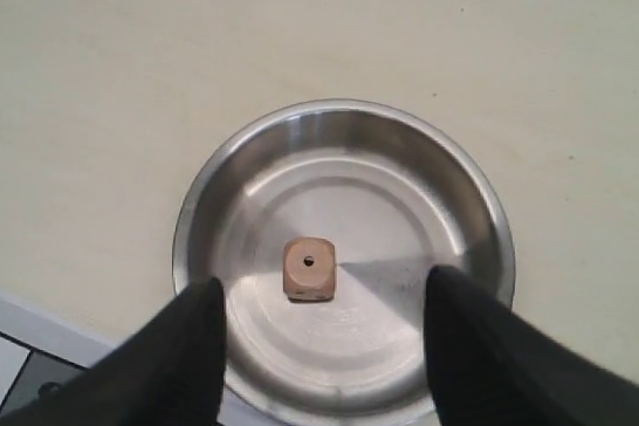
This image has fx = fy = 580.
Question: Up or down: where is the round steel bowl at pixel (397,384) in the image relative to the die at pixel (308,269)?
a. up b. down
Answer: b

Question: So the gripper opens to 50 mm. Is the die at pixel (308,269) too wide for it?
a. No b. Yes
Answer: a

